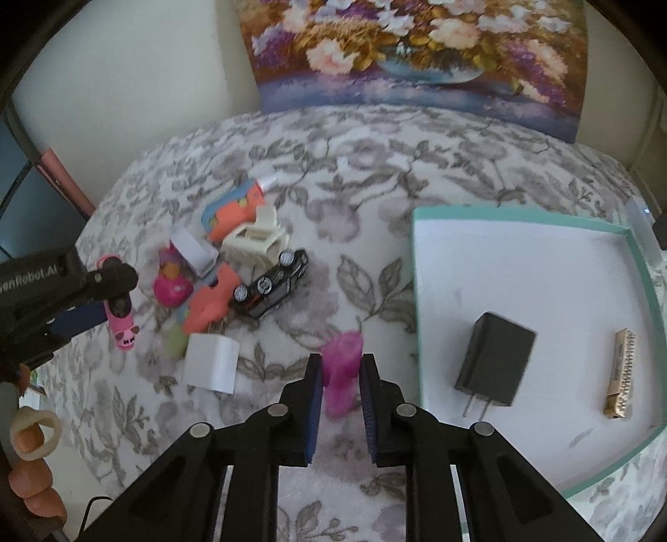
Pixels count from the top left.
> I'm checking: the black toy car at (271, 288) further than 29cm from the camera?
No
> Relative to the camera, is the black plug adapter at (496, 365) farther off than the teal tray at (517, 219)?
No
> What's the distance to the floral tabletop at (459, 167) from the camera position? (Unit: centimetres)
Approximately 24.1cm
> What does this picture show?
It shows a black gripper around a bright pink object over a floral-covered table, with small toys on one side and a teal-rimmed tray holding a couple of items on the other.
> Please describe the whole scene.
A table with a grey and white floral cover holds a cluster of small toys and white blocks on the left, and a white tray with a teal rim on the right containing a black plug adapter and a small gold patterned item. Black gripper jaws reach in from the bottom on either side of a bright pink object, and a hand and part of another black device show at the left edge. A colourful painting of flowers is at the back.
